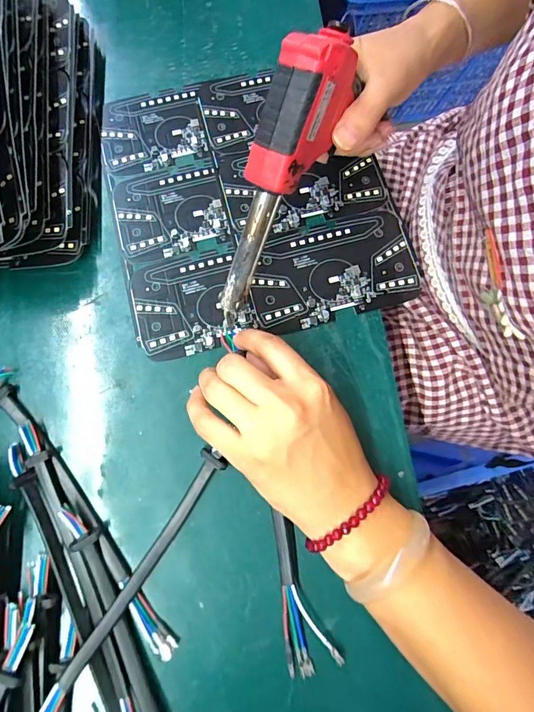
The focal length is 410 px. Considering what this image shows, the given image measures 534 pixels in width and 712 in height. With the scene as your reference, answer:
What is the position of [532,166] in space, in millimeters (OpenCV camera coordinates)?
(147, -108, 224)

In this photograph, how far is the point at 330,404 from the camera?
0.248 m

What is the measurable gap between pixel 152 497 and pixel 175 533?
27 mm

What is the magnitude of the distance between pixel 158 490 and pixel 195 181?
23.9 centimetres

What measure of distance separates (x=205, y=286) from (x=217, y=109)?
0.162m

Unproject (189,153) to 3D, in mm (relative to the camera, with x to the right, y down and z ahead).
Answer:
(-69, -176, 323)

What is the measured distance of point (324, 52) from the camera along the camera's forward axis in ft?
0.616

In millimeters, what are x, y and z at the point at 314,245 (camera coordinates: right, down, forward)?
(36, -90, 317)

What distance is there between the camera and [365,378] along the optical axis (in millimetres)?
314

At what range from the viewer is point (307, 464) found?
0.793 feet

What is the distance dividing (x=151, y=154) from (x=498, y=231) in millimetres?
270

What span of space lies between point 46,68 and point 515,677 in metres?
0.502

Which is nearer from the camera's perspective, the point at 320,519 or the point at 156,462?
the point at 320,519

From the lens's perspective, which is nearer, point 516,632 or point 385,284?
point 516,632

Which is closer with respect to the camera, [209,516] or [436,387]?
[209,516]

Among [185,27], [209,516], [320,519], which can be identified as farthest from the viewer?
[185,27]

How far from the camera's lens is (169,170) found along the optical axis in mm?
318

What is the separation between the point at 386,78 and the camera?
0.231 m

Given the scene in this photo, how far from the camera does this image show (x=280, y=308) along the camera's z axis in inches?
12.27

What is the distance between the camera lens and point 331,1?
2.584 feet

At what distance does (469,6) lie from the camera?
28.0cm

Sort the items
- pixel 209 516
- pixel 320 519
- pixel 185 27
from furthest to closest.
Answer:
1. pixel 185 27
2. pixel 209 516
3. pixel 320 519

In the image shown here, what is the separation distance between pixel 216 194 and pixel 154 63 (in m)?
0.145
